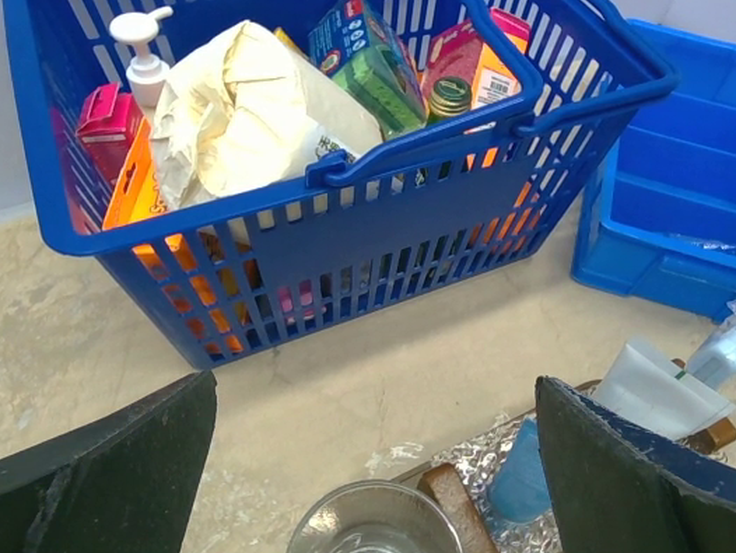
What's the z-distance of the point at x=314, y=147 from the camera? (in centimetres) Reply in plain English.
Maybe 29.2 centimetres.

Need depth of the point at x=214, y=87 from the camera. (in centimetres) Reply in plain English.
Close to 30.4 centimetres.

depth from camera for the point at x=248, y=76
(in centimetres) Reply in plain English.
Looks like 29.7 centimetres.

Could you estimate how far the point at x=200, y=392 is from the camera? (in centimetres) Reply in plain English.
It's 13.7 centimetres away.

For this image, determine the depth of the point at x=149, y=550. (in centimetres) Reply in plain English.
It's roughly 10.9 centimetres from the lens.

